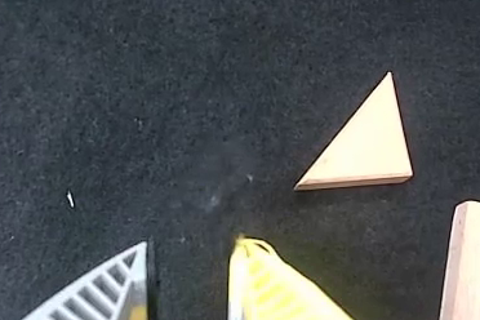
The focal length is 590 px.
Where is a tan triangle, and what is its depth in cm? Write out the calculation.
Pixel: (359, 151)
Edge pixels: (341, 130), (404, 181)
Apparent size = √((404 − 341)² + (181 − 130)²) = 81 px
Physical size ≈ 2.4 cm
Depth = focal length × physical size ÷ apparent size = 590 × 2.4 ÷ 81 = 17.5 cm
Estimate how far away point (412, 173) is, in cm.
17.4
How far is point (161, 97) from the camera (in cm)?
18.4
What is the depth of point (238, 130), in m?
0.18
